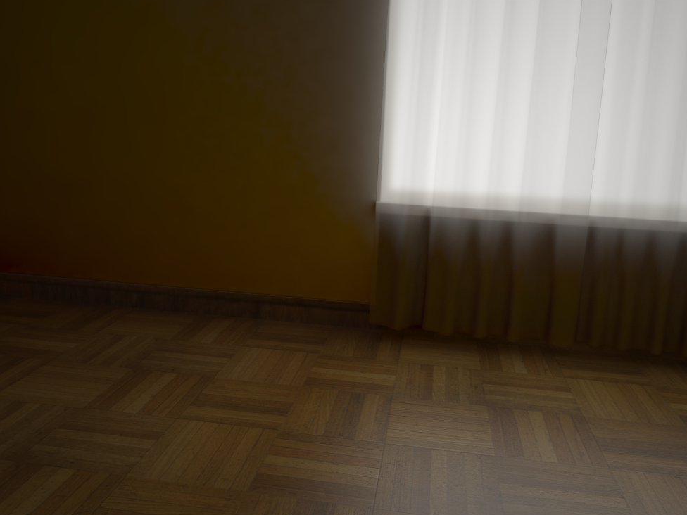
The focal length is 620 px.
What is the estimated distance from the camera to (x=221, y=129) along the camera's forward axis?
227 cm

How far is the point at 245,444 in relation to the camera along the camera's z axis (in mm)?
1510

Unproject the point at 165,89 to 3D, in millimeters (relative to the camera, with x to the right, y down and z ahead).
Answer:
(-663, -625, 2273)

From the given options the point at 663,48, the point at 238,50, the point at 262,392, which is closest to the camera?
the point at 262,392

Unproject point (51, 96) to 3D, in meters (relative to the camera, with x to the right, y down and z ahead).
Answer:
(-1.12, -0.62, 2.35)

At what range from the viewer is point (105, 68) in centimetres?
229

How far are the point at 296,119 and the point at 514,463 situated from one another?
4.42 feet

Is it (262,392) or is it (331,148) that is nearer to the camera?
(262,392)

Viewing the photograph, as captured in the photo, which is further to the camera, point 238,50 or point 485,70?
point 238,50

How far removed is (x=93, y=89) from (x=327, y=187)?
969 millimetres

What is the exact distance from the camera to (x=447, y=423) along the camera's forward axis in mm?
1648

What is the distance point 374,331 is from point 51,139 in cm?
145

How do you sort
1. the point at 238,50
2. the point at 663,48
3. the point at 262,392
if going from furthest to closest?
the point at 238,50 > the point at 663,48 > the point at 262,392

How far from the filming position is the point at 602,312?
83.1 inches

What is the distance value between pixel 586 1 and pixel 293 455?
1595mm

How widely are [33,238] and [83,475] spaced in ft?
4.65

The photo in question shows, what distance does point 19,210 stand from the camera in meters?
2.47

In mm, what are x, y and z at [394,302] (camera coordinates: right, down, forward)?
(179, 157, 2198)

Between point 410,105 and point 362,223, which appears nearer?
point 410,105

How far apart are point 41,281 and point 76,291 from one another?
15 centimetres

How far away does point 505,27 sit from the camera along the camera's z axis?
1.94 metres

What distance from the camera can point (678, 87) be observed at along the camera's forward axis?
193 cm

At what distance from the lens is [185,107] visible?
228 cm
